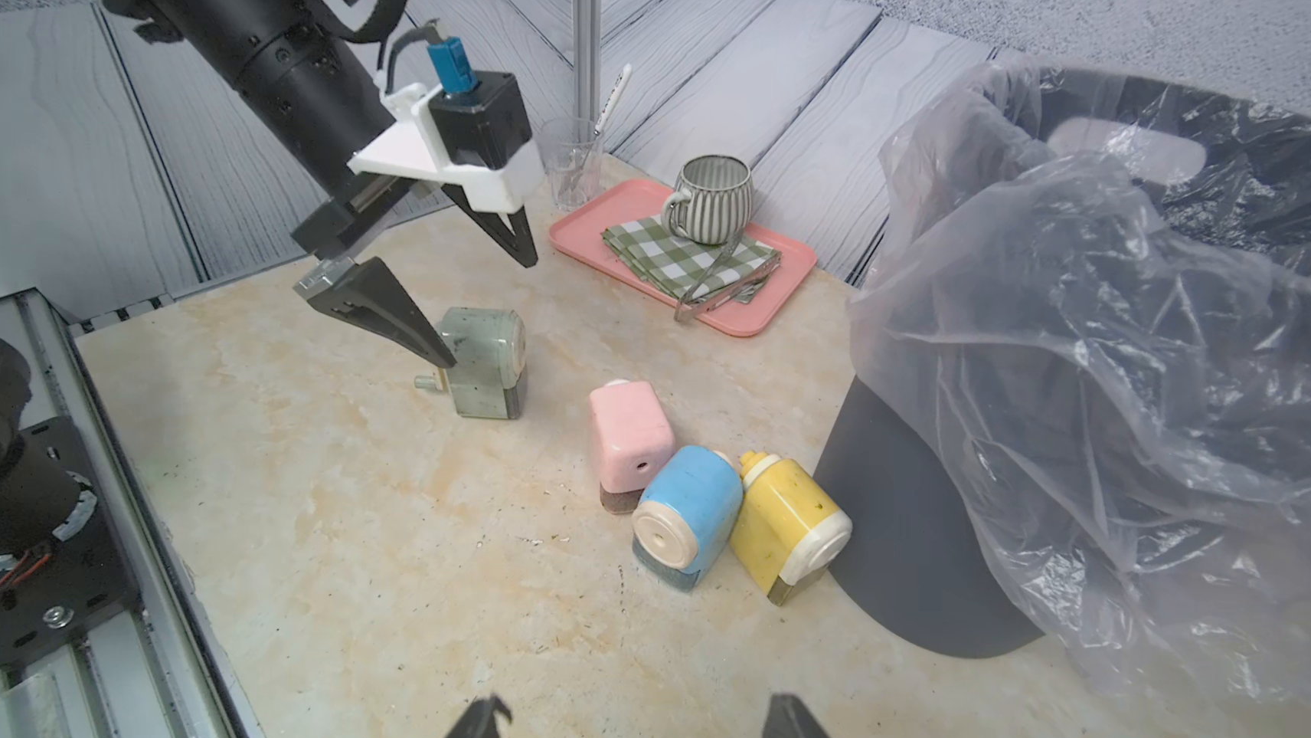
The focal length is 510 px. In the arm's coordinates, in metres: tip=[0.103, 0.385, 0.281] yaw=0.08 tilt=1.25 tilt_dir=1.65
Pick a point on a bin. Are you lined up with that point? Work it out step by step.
Bin: at (907, 522)
Where the gripper would land if lowered straight down: below the image
Gap right in the image ~ 0.159 m
Gap up in the image ~ 0.142 m
Image right, in the arm's axes = (cos(yaw), sin(yaw)) = (cos(0.08), sin(0.08)) = (0.997, 0.080)
Image up, in the arm's axes = (-sin(yaw), cos(yaw)) = (-0.080, 0.997)
Move = gap right * image right + gap up * image up = 0.159 * (0.997, 0.080) + 0.142 * (-0.080, 0.997) = (0.147, 0.154) m
Target = tip + move = (0.103, 0.385) + (0.147, 0.154) = (0.250, 0.539) m
Length of the move = sqrt(0.147**2 + 0.154**2) = 0.213 m
Lined up (within 0.02 m)? 0.213 >= 0.02, so no
